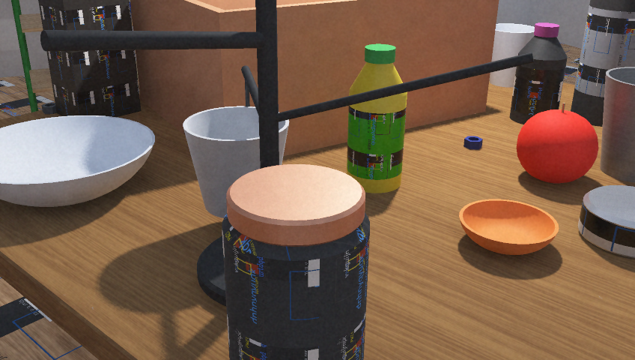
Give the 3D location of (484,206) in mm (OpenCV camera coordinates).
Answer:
(154, 25, 593)

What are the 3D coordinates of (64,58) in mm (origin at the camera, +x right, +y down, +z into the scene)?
(-321, -154, 815)

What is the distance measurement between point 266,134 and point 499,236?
0.786ft

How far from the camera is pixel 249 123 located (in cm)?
58.5

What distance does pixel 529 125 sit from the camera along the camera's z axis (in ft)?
2.20

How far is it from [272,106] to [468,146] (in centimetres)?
38.4

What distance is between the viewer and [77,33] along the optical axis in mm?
348

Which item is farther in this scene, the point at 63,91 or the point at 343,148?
the point at 63,91

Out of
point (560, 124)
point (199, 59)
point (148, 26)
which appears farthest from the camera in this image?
point (148, 26)

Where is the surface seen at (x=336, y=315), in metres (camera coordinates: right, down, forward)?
(0.010, 0.072, 0.342)

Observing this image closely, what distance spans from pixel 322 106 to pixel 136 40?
0.14 meters

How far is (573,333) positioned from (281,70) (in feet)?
1.34

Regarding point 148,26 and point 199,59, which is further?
point 148,26

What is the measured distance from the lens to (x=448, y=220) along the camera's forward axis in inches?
23.84

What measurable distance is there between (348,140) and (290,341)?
0.35 m

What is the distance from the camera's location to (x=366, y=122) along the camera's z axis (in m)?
0.63

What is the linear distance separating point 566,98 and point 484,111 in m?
0.16

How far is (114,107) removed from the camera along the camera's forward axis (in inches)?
34.03

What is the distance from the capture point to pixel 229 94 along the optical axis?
68.3 centimetres

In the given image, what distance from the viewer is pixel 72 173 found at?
0.69 meters

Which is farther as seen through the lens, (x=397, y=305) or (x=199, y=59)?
(x=199, y=59)

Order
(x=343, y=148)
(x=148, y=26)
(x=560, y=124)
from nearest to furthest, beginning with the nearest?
(x=560, y=124), (x=343, y=148), (x=148, y=26)

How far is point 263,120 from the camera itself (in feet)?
1.51
